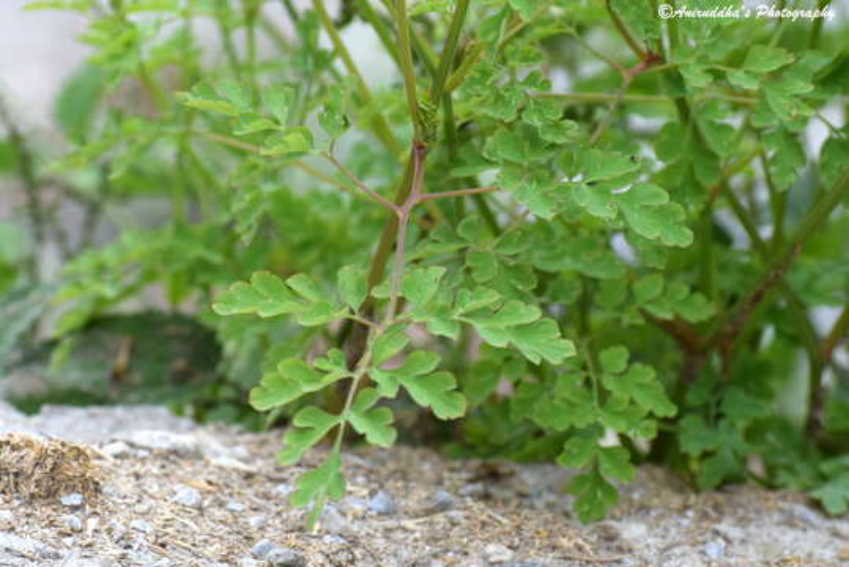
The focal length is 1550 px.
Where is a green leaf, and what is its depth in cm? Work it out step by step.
Pixel: (292, 383)
Edge pixels: (251, 397), (344, 367)
Span in pixels = sqrt((344 - 251)^2 + (397 - 367)^2) = 98 px
True span: about 3.3 cm
Distance = focal length * true span / span in pixels = 1550 * 3.3 / 98 = 52.2 cm
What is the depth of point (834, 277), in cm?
71.3
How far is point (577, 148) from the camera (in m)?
0.57
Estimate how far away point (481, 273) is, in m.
0.58
